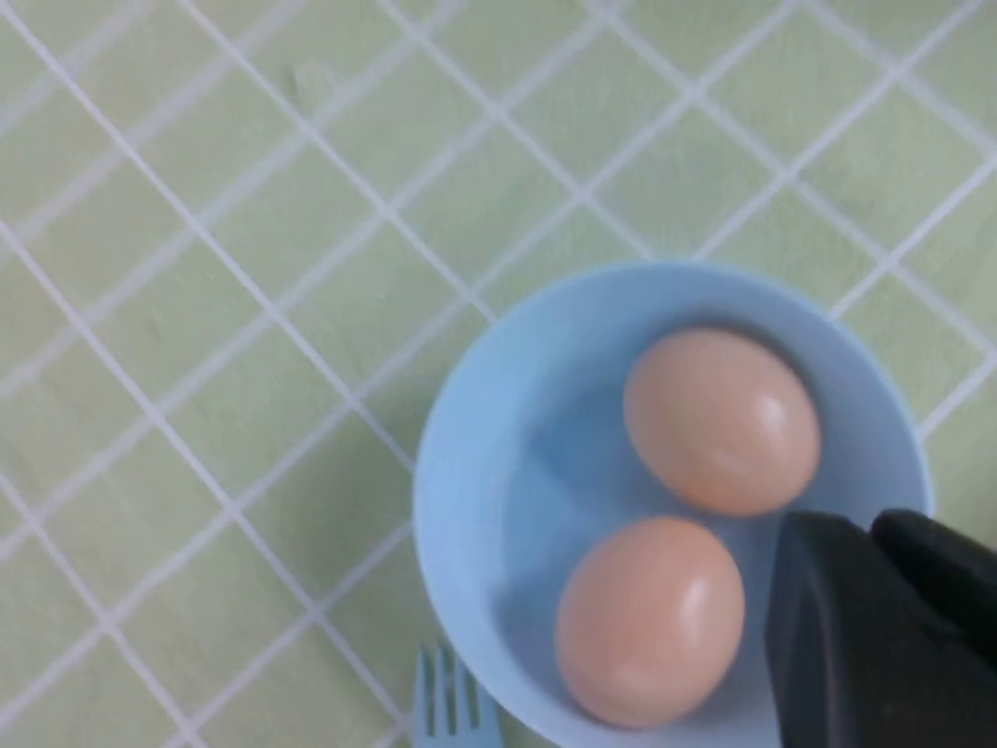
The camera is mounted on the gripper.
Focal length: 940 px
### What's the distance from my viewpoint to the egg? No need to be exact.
0.24 m

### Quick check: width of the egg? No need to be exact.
0.05 m

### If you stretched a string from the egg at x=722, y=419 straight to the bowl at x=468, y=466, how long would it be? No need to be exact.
0.07 m

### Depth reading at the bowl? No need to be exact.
0.26 m

